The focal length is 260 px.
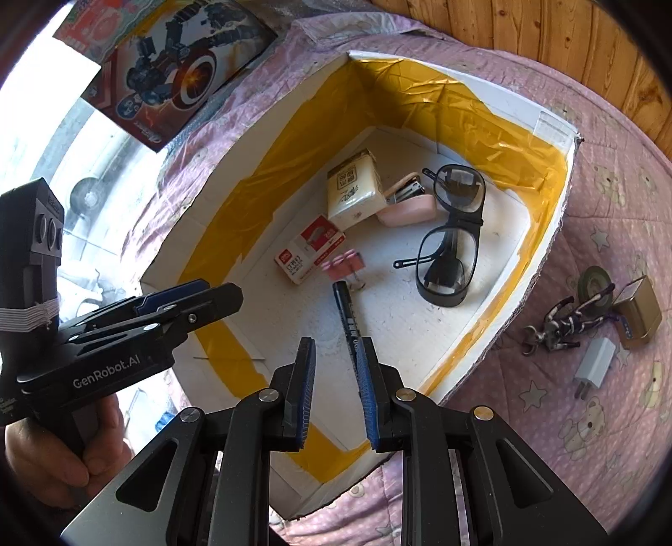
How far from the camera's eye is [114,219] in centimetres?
50.2

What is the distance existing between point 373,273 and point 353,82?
8.01 inches

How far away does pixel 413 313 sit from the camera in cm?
22.0

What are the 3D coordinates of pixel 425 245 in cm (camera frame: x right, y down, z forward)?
(8.6, -3.1, 23.1)

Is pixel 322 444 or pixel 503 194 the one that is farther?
pixel 503 194

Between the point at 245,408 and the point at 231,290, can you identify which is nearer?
the point at 245,408

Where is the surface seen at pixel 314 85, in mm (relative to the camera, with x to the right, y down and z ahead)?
(-17, -183, 197)

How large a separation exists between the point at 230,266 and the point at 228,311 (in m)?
0.133

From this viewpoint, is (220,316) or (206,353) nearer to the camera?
(220,316)

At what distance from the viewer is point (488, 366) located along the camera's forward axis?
0.604 feet

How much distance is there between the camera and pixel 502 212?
0.211 metres

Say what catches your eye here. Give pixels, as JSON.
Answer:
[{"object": "comic-style picture box", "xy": [177, 72]}]

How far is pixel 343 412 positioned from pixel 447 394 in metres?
0.150

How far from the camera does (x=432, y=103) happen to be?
187mm

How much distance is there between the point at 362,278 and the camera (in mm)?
244

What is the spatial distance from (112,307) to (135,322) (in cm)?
7.2

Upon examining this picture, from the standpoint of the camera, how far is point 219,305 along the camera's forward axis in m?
0.143

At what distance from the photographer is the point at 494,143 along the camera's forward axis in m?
0.175
